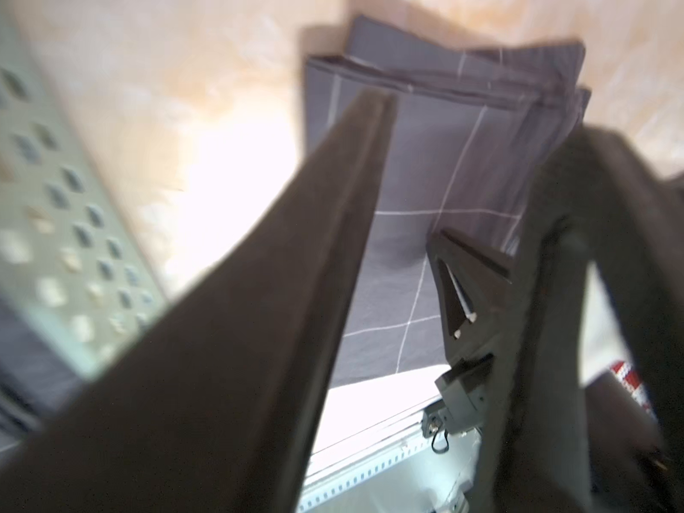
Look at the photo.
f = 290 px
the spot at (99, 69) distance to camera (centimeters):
12.8
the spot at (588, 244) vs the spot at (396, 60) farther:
spot at (396, 60)
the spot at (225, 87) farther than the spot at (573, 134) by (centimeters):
6.9
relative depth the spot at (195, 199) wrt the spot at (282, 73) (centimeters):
2.3
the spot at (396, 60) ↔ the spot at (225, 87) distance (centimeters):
8.5
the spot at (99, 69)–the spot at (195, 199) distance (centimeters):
6.4
